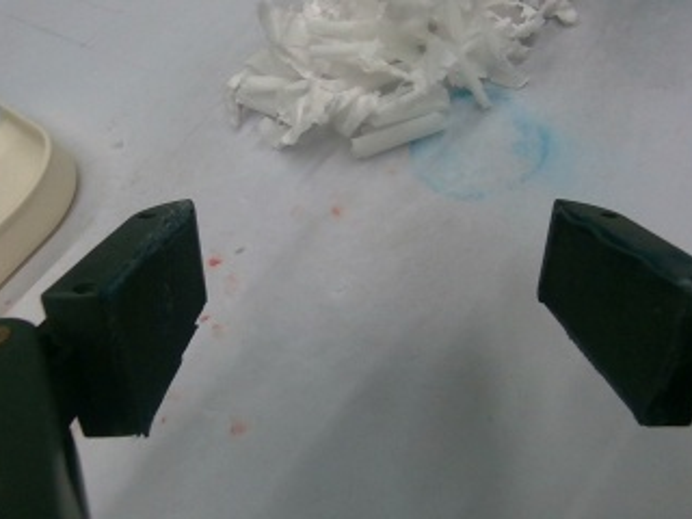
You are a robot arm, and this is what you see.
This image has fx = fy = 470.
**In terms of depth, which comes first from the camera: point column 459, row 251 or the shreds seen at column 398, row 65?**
point column 459, row 251

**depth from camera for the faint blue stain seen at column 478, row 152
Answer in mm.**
About 156 millimeters.

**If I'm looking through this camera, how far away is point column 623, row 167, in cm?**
Around 13.9 centimeters.

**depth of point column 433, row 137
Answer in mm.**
It's about 165 millimeters away.

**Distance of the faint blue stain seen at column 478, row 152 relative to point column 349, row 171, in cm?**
4.5 centimeters

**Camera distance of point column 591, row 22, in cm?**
Somewhere near 17.1 centimeters.

